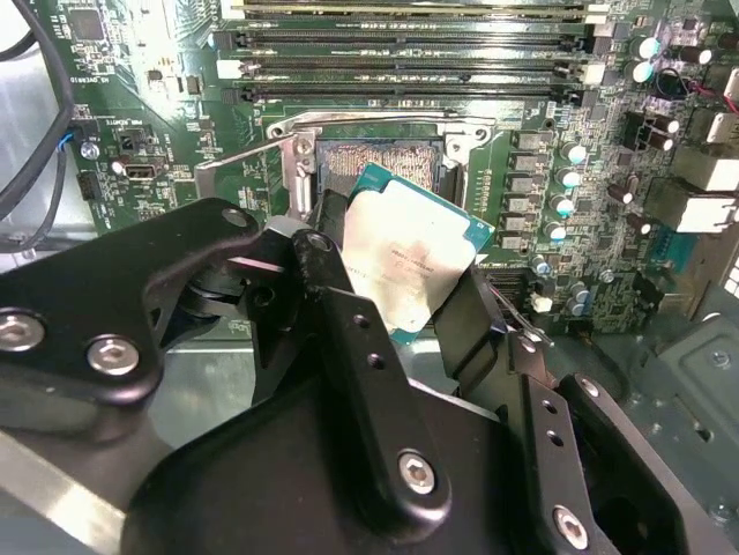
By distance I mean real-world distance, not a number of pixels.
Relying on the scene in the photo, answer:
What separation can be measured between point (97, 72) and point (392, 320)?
0.169m

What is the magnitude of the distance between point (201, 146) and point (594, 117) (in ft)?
0.610

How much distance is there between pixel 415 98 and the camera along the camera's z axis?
207mm

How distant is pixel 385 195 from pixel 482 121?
0.103 metres

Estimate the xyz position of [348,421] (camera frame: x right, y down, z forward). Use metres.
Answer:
(-0.003, 0.022, 0.069)

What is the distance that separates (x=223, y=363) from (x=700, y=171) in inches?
10.17

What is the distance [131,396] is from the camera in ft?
0.191

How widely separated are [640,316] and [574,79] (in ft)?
0.495

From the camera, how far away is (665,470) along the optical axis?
3.67 inches

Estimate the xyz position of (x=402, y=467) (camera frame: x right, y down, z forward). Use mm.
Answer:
(5, 26, 62)

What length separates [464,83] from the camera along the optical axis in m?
0.204

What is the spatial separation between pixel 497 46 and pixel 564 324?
0.163m

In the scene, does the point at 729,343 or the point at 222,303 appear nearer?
the point at 222,303

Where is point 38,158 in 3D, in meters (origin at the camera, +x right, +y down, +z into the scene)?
(-0.130, -0.046, 0.178)

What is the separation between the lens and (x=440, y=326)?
0.150 metres

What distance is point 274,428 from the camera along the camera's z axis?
0.220 ft

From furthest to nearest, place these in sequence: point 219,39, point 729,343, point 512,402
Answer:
point 729,343 → point 219,39 → point 512,402

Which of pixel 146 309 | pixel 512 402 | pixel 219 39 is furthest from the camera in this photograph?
pixel 219 39

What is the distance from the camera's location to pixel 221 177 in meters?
0.223

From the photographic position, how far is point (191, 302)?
100 mm

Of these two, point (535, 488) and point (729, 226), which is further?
point (729, 226)

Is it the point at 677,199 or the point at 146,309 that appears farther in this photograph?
the point at 677,199

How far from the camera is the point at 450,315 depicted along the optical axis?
0.147 meters
